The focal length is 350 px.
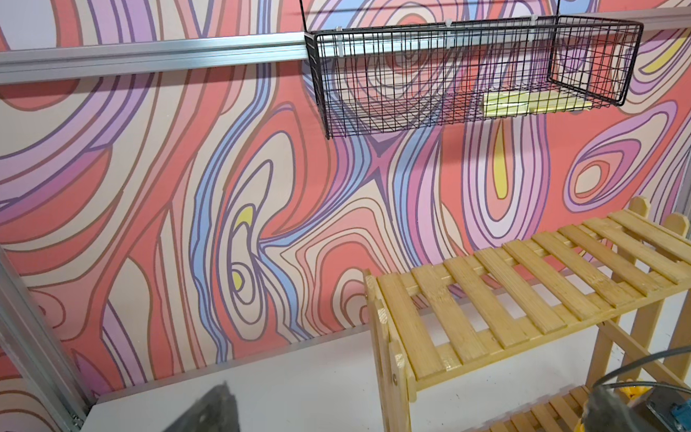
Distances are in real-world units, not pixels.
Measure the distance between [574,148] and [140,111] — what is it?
27.66 inches

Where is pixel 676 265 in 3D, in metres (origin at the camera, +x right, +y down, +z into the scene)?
(0.274, 0.038, 0.250)

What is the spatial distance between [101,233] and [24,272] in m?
0.108

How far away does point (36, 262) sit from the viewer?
552mm

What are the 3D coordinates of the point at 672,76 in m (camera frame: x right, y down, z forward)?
(0.622, -0.249, 0.567)

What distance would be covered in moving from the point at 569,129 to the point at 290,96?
49.7 cm

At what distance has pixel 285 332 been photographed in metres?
0.663

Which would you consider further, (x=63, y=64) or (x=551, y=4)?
(x=551, y=4)

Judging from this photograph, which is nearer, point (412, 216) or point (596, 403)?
point (596, 403)

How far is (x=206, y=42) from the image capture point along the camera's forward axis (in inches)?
17.55

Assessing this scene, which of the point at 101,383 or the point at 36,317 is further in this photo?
the point at 101,383

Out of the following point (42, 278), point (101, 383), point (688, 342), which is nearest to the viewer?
point (688, 342)

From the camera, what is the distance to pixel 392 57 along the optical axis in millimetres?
476

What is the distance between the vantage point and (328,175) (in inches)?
22.29

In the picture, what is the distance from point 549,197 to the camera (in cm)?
64.3

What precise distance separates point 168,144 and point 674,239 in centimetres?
59.1

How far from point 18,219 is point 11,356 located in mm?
177

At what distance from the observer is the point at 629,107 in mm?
586

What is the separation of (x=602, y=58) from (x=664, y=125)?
244mm

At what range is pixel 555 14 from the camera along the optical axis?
1.652ft

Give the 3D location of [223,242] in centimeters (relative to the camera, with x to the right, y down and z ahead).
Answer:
(-18.1, 3.7, 58.2)

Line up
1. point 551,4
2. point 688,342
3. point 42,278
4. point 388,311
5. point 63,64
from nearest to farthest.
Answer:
point 388,311
point 688,342
point 63,64
point 551,4
point 42,278

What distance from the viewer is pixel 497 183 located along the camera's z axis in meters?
0.617
